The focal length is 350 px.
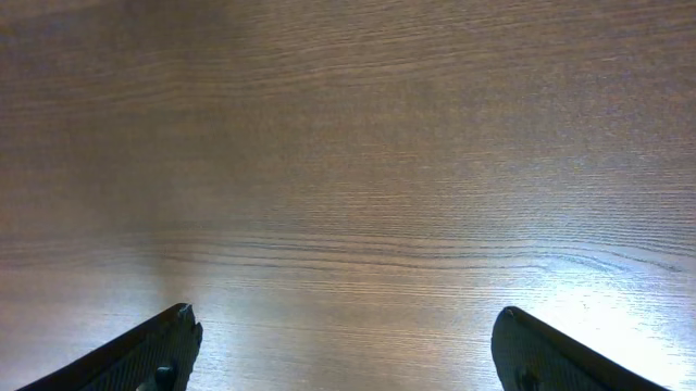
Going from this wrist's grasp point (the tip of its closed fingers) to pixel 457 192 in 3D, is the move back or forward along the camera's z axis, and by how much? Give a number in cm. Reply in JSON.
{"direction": "forward", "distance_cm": 21.4}

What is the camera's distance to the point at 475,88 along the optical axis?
0.950 feet

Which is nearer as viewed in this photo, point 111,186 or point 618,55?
point 618,55

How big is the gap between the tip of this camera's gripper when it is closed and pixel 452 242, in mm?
244

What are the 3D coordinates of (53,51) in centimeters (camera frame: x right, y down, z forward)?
(-30.7, -15.1, 36.8)

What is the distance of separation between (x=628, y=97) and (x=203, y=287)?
428 mm

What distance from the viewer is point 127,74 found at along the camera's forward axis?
0.35m

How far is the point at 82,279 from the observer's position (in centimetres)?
42.2

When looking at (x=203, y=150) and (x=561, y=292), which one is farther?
(x=203, y=150)

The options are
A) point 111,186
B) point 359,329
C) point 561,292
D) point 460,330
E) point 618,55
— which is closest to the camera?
point 618,55

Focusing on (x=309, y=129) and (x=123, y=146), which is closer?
(x=309, y=129)

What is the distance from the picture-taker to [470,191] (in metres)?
0.31

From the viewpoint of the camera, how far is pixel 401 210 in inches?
12.69

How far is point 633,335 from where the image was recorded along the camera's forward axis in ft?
0.98

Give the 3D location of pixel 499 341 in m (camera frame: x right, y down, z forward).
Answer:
(0.040, 0.039, 0.092)

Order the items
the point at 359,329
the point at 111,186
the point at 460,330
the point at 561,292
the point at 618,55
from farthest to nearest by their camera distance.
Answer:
the point at 111,186, the point at 359,329, the point at 460,330, the point at 561,292, the point at 618,55

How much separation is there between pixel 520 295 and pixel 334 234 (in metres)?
0.18

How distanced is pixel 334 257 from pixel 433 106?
0.17m

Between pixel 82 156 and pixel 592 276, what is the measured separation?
1.711 feet

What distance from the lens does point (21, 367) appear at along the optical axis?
476 mm

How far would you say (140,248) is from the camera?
39.3 cm

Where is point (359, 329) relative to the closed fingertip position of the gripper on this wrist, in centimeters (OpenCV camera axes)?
(1.5, 10.2, 26.0)

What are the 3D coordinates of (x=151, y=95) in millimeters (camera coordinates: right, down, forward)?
(-195, -100, 354)

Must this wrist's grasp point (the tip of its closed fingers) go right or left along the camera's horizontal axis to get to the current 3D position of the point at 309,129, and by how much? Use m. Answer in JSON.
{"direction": "left", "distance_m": 0.033}

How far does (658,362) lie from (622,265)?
9.3 centimetres

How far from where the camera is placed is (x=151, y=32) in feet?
1.12

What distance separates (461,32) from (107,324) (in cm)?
50.3
